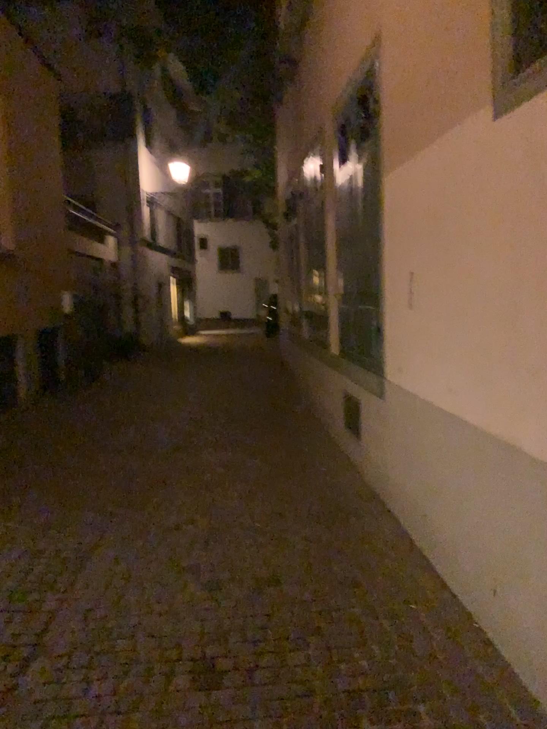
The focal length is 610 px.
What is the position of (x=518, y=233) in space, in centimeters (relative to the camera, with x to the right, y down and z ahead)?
(84, -42, 206)

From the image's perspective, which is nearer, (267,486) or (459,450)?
(459,450)

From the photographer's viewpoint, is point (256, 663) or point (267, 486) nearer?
point (256, 663)

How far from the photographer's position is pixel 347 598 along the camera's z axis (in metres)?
2.91

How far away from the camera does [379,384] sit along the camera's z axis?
4.36 m

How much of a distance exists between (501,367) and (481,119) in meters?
0.95

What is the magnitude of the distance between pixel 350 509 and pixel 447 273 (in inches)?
76.3

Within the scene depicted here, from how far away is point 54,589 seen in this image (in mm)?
3148

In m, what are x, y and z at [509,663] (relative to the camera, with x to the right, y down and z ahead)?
(0.90, 1.16, 2.30)

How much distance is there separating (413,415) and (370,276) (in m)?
1.31

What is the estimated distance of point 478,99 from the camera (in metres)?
2.31

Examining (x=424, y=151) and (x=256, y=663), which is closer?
(x=256, y=663)

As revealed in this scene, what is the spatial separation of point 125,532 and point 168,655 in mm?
1393

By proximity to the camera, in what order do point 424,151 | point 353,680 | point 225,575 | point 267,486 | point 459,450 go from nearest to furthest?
point 353,680
point 459,450
point 424,151
point 225,575
point 267,486

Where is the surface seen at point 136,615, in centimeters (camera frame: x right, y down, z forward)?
(-64, 122, 287)

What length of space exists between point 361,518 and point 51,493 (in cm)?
233

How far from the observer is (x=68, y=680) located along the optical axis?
2.42 m

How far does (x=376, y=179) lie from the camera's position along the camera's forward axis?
13.0ft

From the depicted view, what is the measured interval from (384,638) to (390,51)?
303cm

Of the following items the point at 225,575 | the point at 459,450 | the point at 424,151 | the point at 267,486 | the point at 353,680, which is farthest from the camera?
the point at 267,486

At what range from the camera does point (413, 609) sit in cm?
277

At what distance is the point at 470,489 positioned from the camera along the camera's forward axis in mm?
2557

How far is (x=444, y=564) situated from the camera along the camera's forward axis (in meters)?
2.95
